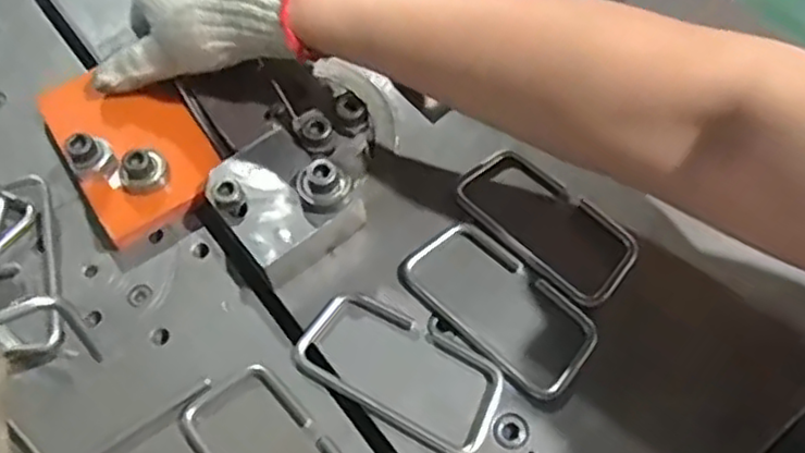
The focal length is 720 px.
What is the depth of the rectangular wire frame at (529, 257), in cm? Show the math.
Edges: (473, 167), (621, 283)
True span ≈ 10.4 cm
Span in pixels = √((621 - 473)² + (283 - 167)²) = 188 px
Depth = focal length × true span / span in pixels = 720 × 10.4 / 188 = 39.8 cm
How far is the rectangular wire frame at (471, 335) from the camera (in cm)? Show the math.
Edges: (420, 245), (577, 375)
True span ≈ 10.7 cm
Span in pixels = √((577 - 420)² + (375 - 245)²) = 204 px
Depth = focal length × true span / span in pixels = 720 × 10.7 / 204 = 37.8 cm
